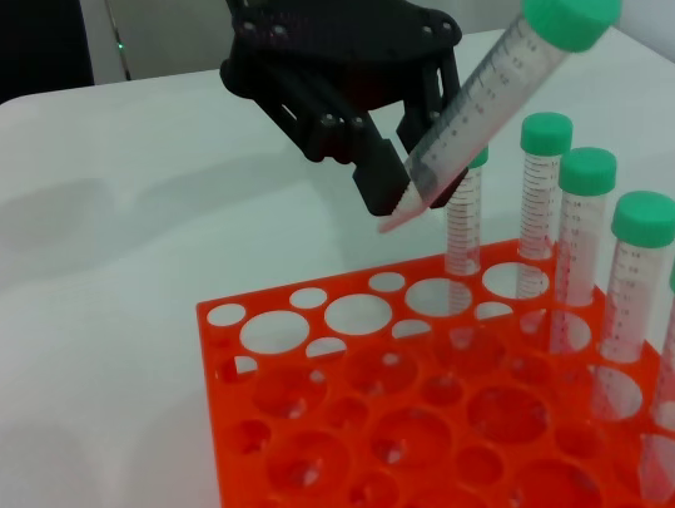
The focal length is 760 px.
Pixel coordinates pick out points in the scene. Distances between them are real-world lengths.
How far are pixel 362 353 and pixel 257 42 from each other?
5.37 inches

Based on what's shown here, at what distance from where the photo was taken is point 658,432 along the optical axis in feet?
0.875

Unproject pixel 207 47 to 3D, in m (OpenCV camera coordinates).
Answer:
(-0.330, -0.525, 1.941)

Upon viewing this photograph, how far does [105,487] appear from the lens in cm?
34.7

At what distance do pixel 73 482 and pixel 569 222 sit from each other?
246 millimetres

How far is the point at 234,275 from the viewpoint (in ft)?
1.548

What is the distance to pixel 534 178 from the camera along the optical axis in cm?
33.2

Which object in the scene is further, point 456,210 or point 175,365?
point 175,365

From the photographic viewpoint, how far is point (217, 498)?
0.338m

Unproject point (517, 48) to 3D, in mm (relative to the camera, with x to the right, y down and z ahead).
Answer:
(51, -59, 214)

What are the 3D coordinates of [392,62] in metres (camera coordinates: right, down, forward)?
(0.021, -0.074, 0.292)

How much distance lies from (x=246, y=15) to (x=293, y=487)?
0.557 ft

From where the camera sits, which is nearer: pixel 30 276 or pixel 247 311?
pixel 247 311

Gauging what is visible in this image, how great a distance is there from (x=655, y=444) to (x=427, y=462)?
0.081 meters

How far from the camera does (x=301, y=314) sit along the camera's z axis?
13.59 inches

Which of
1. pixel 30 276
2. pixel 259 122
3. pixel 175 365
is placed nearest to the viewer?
pixel 175 365

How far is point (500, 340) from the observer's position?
322 mm

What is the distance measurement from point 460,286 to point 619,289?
0.282 feet

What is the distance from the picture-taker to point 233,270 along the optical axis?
1.561ft

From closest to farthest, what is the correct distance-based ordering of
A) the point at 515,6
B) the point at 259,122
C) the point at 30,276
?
the point at 30,276
the point at 259,122
the point at 515,6

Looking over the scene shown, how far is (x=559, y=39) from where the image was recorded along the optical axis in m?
0.201

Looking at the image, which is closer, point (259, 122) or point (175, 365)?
point (175, 365)

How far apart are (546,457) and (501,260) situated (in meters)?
0.114
